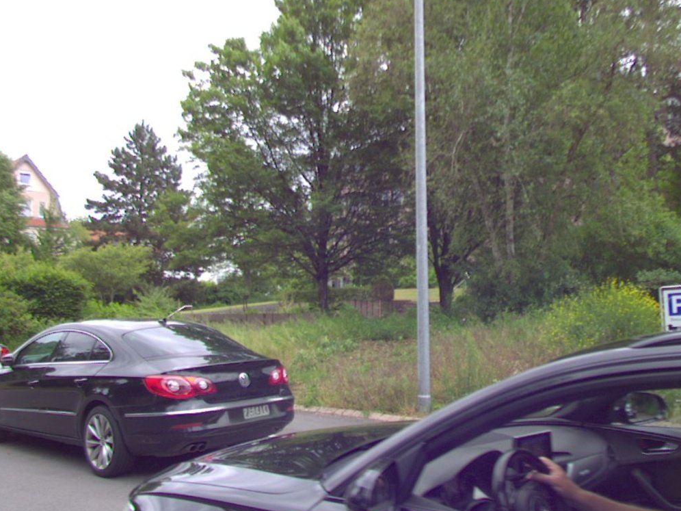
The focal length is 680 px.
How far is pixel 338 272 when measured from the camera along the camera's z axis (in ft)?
75.7

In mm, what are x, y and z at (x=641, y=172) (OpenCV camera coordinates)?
(5967, -1588, 13605)

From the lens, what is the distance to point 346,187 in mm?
18540

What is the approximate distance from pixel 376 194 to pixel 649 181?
7.13 meters

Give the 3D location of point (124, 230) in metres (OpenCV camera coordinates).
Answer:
(-13.68, -1.49, 43.59)

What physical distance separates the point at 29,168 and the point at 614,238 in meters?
63.4

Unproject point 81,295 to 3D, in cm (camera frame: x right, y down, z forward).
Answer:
(-958, 146, 2528)

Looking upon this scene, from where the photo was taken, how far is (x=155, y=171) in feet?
151

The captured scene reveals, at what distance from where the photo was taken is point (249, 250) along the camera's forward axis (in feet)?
59.5

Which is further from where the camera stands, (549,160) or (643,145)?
(643,145)

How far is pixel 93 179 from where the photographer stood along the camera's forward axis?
1828 inches

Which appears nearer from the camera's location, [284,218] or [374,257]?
[284,218]

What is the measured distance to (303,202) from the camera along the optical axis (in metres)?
19.1

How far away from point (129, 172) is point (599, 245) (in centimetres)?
3798

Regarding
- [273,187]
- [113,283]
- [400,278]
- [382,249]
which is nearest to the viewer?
[273,187]

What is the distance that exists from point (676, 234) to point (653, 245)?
0.58 meters

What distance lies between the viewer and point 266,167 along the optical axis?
19.1 metres

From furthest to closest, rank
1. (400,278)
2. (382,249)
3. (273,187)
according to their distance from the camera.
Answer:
(400,278), (382,249), (273,187)

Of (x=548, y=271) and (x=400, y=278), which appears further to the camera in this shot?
(x=400, y=278)

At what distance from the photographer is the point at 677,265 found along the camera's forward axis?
13170mm

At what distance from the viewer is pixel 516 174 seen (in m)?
12.9

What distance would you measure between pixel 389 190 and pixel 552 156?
754cm

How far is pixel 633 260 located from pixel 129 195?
37395 mm
